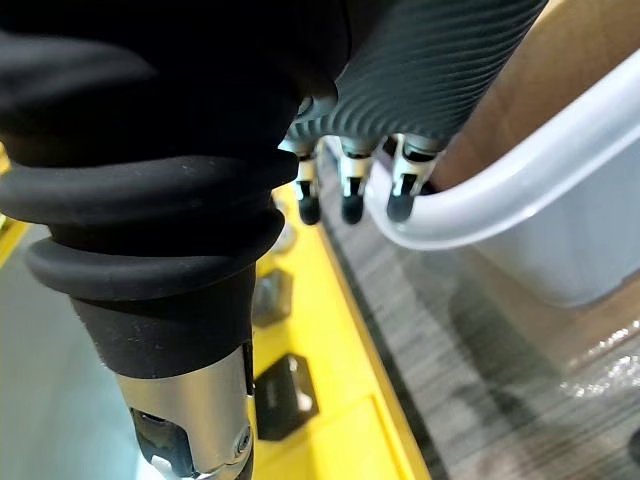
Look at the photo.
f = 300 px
Is the surface at x=299, y=91 less than 0.09 metres away from where the picture was taken? Yes or no?
Yes
From the surface at x=299, y=91, how far is the surface at x=584, y=450? Round it.
~0.60 metres
what depth is the surface at x=447, y=421 at
Round it.
~0.54 metres
